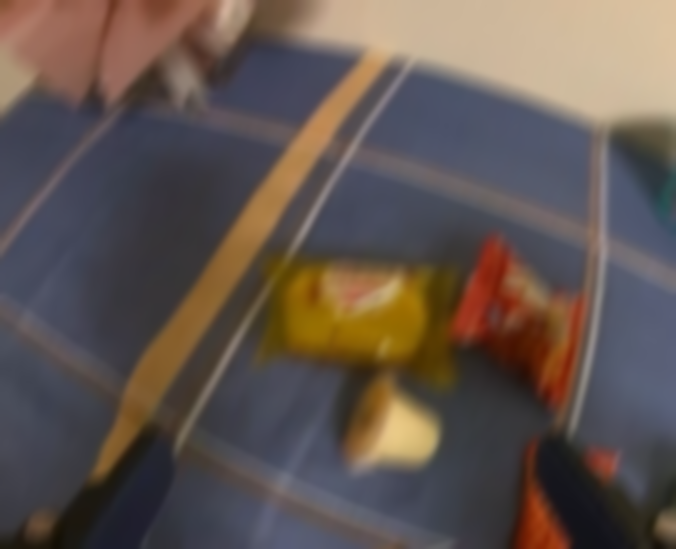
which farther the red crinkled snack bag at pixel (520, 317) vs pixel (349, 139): pixel (349, 139)
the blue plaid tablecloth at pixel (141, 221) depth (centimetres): 29.7
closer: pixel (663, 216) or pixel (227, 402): pixel (227, 402)
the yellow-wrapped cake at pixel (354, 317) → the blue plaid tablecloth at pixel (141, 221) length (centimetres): 18.6
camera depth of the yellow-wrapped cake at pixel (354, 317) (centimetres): 21.0
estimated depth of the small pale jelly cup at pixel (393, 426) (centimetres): 18.6
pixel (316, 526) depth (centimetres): 19.4
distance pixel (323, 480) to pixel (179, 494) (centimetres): 7.9
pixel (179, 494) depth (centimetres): 20.0
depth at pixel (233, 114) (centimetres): 35.8
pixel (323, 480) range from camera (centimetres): 20.7
